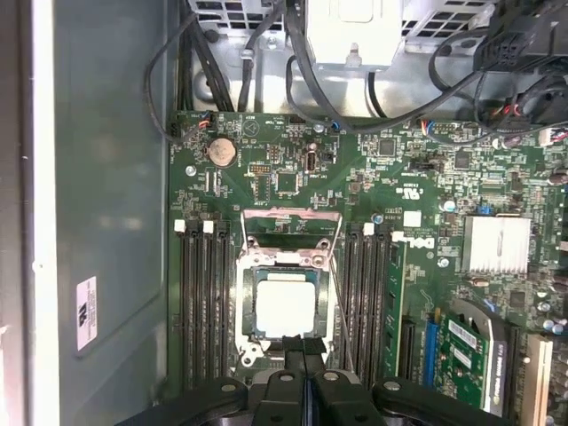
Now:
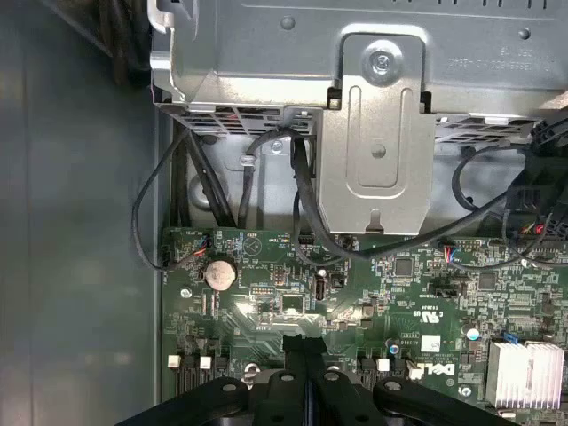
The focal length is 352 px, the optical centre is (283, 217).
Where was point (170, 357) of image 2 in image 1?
[177, 221]
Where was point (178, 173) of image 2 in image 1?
[184, 68]
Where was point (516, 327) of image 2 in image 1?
[489, 204]
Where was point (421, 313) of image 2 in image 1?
[403, 190]
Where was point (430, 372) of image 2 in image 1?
[412, 245]
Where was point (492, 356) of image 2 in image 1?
[467, 230]
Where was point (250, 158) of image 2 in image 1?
[249, 52]
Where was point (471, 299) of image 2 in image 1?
[448, 177]
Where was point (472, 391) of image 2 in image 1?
[450, 263]
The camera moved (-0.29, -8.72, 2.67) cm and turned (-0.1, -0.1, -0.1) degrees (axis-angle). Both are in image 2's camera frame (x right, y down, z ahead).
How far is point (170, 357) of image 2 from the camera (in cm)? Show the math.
Same point in image 1: (177, 221)
Lens distortion: small
Corrected for the turn = (177, 221) rotated by (0.1, 0.1, 0.1) degrees = (178, 220)
Shift in y = 220 - 357 = -137 px
Pixels from centre = 220 - 217 = 3 px
Depth = (focal length * move down - pixels from centre * move ahead) / shift = (352 * (-8.72) - 3 * 2.67) / (-137) = (-3069.44 - 8.01) / (-137) = -3077.45 / (-137) = 22.5 cm
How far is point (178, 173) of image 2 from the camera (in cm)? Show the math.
Same point in image 1: (184, 68)
Lens distortion: small
Corrected for the turn = (184, 68) rotated by (0.1, 0.1, 0.1) degrees = (185, 67)
Shift in y = 67 - 173 = -106 px
Pixels from centre = 67 - 217 = -150 px
Depth = (focal length * move down - pixels from centre * move ahead) / shift = (352 * (-8.72) - (-150) * 2.67) / (-106) = (-3069.44 - (-400.5)) / (-106) = -2668.94 / (-106) = 25.2 cm
